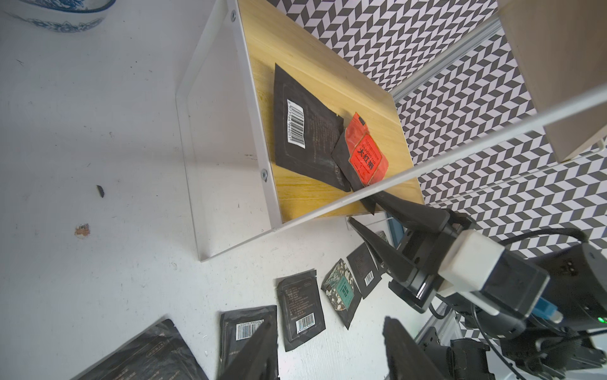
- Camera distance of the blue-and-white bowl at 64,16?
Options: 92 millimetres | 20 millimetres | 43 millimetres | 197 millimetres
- 197 millimetres
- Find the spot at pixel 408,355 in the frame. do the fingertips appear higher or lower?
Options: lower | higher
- higher
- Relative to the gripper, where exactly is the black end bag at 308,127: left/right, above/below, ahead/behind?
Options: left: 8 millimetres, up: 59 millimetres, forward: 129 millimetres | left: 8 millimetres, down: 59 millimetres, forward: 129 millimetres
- left: 8 millimetres, up: 59 millimetres, forward: 129 millimetres
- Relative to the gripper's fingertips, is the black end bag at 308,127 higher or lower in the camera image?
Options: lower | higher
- higher
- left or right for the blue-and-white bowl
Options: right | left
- left
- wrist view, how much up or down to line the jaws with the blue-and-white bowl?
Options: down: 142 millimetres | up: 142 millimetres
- up: 142 millimetres
